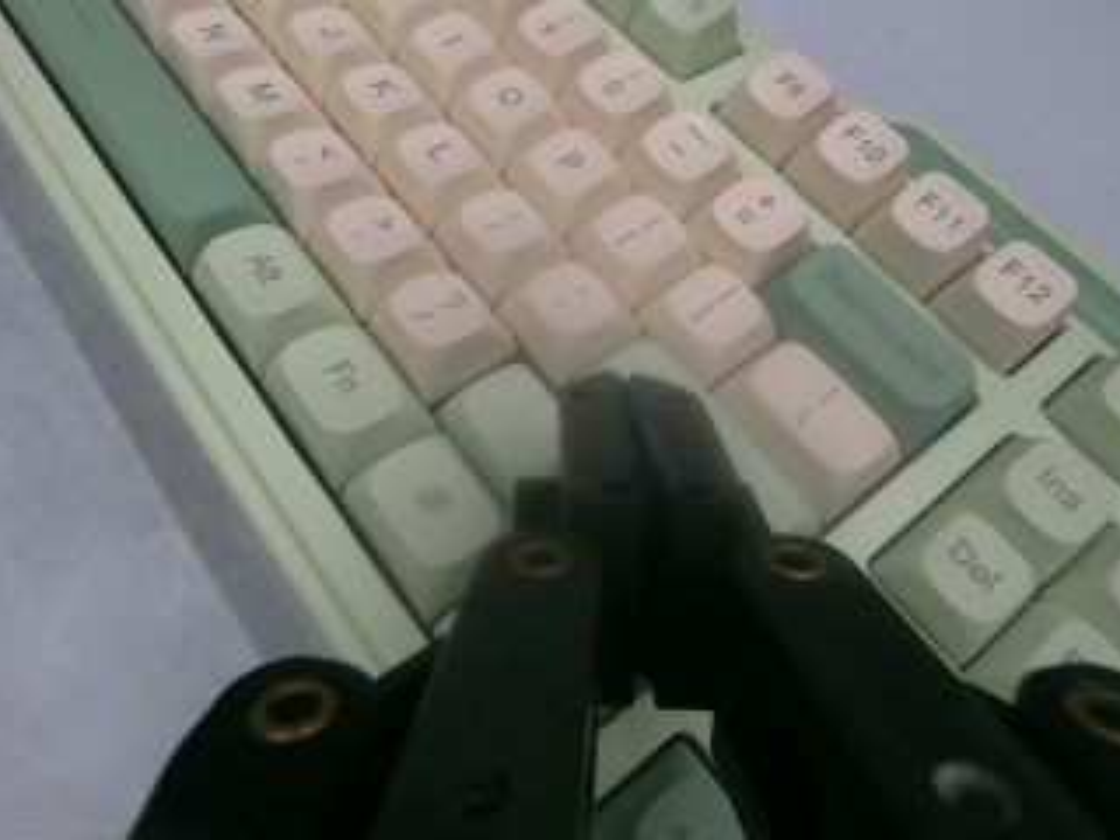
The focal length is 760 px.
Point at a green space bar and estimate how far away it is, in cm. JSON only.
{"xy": [176, 169], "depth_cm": 12.6}
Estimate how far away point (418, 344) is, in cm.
11.4
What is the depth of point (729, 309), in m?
0.125
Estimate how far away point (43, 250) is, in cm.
14.7
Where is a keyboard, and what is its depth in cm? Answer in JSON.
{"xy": [418, 204], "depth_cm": 13.2}
